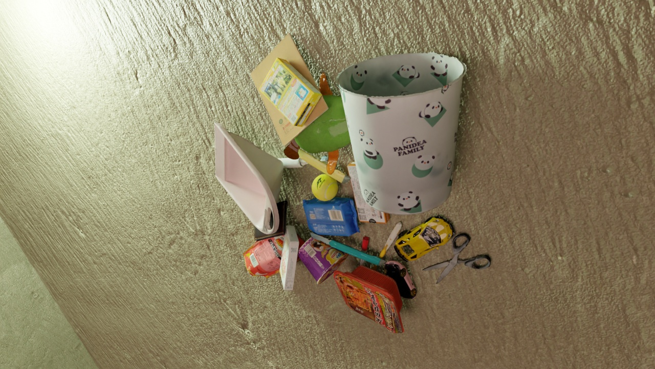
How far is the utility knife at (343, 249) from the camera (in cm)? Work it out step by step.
Opposite edges: (311, 236), (384, 264)
Physical size across the view ≈ 19.9 cm
Size in pixels = sqrt((384 - 311)^2 + (264 - 236)^2) = 78 px
Focal length ≈ 470 px
Distance from the camera = focal length * physical size / size in pixels = 470 * 19.9 / 78 = 119.9 cm
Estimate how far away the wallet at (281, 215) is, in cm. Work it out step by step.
Opposite edges: (288, 203), (254, 239)
Physical size across the view ≈ 13.5 cm
Size in pixels = sqrt((288 - 254)^2 + (239 - 203)^2) = 50 px
Distance from the camera = focal length * physical size / size in pixels = 470 * 13.5 / 50 = 126.9 cm
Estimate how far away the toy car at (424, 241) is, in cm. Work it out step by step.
Opposite edges: (396, 252), (451, 223)
Physical size across the view ≈ 14.4 cm
Size in pixels = sqrt((451 - 396)^2 + (252 - 223)^2) = 62 px
Distance from the camera = focal length * physical size / size in pixels = 470 * 14.4 / 62 = 109.2 cm
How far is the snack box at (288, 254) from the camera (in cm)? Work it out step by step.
Opposite edges: (294, 226), (284, 290)
Physical size across the view ≈ 17.5 cm
Size in pixels = sqrt((294 - 284)^2 + (290 - 226)^2) = 65 px
Distance from the camera = focal length * physical size / size in pixels = 470 * 17.5 / 65 = 126.5 cm
